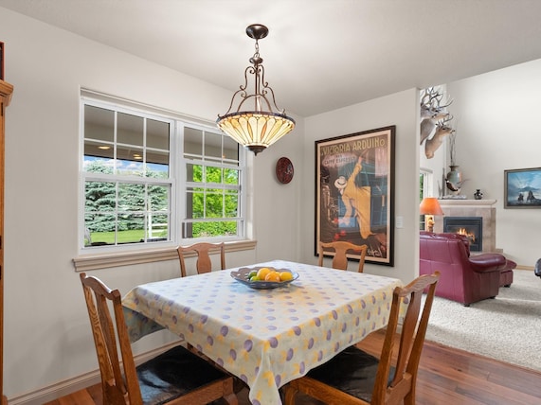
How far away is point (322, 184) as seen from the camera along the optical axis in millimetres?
4009

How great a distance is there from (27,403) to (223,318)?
63.8 inches

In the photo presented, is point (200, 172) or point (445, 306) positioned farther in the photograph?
point (445, 306)

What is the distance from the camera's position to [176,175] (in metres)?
2.94

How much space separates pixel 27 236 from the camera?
202 centimetres

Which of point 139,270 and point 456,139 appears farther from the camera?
point 456,139

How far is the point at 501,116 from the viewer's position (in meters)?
7.27

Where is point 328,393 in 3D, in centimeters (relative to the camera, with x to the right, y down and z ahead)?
(27, 90, 150)

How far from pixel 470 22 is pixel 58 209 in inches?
118

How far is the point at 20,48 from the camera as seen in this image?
2.01 metres

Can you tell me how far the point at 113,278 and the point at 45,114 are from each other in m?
1.25

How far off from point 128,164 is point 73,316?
122cm

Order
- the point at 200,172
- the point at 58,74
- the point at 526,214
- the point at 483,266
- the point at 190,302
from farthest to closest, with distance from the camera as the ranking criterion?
the point at 526,214
the point at 483,266
the point at 200,172
the point at 58,74
the point at 190,302

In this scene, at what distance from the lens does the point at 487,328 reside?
3347 millimetres

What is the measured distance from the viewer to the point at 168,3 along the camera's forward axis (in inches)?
74.6

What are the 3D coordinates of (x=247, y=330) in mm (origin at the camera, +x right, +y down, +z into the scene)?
(-93, 522, 1294)

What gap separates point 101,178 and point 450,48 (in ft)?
9.40

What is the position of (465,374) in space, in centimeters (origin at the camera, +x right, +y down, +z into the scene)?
(150, 133, 247)

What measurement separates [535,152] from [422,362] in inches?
253

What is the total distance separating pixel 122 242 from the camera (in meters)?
2.61

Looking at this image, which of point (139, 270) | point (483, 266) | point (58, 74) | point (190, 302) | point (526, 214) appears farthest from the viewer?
point (526, 214)

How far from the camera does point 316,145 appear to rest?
4.06 metres

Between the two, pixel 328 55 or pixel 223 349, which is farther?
pixel 328 55
